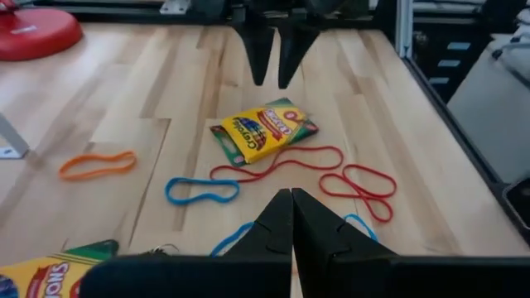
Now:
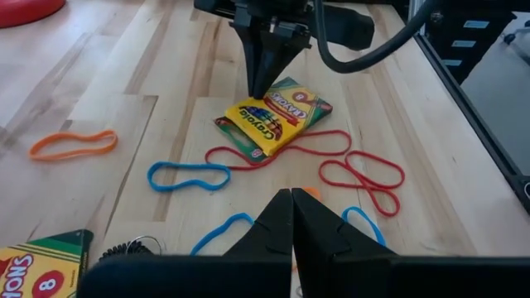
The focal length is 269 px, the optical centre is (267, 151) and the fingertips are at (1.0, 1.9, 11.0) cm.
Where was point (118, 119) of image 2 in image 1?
[135, 141]
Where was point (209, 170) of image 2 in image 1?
[219, 185]
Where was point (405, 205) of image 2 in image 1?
[397, 212]
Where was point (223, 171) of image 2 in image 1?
[232, 185]
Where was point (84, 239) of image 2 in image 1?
[112, 248]
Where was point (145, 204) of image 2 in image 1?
[164, 216]
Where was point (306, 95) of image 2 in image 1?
[296, 115]
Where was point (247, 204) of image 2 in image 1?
[255, 214]
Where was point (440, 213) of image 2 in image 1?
[429, 219]
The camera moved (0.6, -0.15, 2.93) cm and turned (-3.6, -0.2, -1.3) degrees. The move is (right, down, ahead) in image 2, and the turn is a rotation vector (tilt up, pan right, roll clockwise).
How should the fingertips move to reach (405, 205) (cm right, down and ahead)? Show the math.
Same point in image 1: (397, 212)
Lens distortion: small, but the shift is too small to rely on once the turn is undone
Depth ≈ 23.8 cm
Right of the camera = (x - centre x) · depth / focal length = (405 - 267) · 23.8 / 269 = 12.2 cm
Down from the camera = (y - centre y) · depth / focal length = (205 - 151) · 23.8 / 269 = 4.8 cm
Offset = (right, down, depth) - fingertips = (12.2, 4.8, 23.8) - (1.0, 1.9, 11.0) = (11.2, 2.9, 12.8) cm
If I closed now, would that point be between the fingertips? no
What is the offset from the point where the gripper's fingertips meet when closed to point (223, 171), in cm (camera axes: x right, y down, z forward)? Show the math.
Same point in image 1: (232, 185)
Lens distortion: small
Without the rotation = (232, 185) rotated by (3.6, 0.2, 1.3) degrees = (233, 167)
Disparity in x = 233 - 223 = 10 px
Pixels from centre = 233 - 267 = -34 px
Depth = (focal length · move right - pixels from centre · move ahead) / disparity = (269 · 0.6 - (-34) · 2.93) / 10 = (161.4 - (-99.62)) / 10 = 261.02 / 10 = 26.1 cm
Right of the camera = (x - centre x) · depth / focal length = (223 - 267) · 26.1 / 269 = -4.3 cm
Down from the camera = (y - centre y) · depth / focal length = (171 - 151) · 26.1 / 269 = 1.9 cm
Offset = (right, down, depth) - fingertips = (-4.3, 1.9, 26.1) - (1.0, 1.9, 11.0) = (-5.3, 0.0, 15.1) cm
If I closed now, would that point be between the fingertips? no
